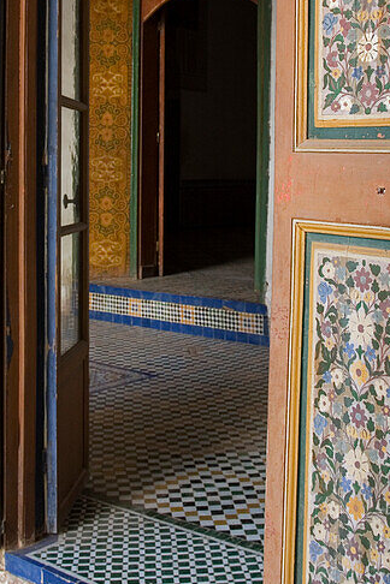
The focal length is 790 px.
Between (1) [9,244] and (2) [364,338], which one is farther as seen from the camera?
(1) [9,244]

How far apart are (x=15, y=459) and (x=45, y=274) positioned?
53cm

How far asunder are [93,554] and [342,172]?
1.41 meters

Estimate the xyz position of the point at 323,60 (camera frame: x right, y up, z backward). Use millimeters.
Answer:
(250, 450, -1487)

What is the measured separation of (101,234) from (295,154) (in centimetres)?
439

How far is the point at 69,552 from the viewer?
2360 mm

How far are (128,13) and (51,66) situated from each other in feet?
11.5

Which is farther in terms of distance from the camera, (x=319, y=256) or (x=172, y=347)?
(x=172, y=347)

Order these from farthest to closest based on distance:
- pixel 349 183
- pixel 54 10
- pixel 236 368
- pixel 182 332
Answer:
1. pixel 182 332
2. pixel 236 368
3. pixel 54 10
4. pixel 349 183

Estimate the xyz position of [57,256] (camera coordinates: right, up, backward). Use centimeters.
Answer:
(-40, 11, -231)

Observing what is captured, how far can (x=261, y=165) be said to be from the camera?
15.8ft

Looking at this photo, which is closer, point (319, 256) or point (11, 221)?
point (319, 256)

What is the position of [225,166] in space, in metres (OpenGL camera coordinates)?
(0.38, 1.57, -9.66)

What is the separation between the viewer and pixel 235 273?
20.0ft

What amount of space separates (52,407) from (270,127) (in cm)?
266

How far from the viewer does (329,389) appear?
5.16 ft

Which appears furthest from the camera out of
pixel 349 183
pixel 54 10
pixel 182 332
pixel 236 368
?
pixel 182 332

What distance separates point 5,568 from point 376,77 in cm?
173

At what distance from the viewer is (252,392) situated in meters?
3.93

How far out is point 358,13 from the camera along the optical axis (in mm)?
1423

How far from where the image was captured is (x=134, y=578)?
223cm

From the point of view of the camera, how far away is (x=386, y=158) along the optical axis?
141cm

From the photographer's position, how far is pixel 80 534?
2464 millimetres
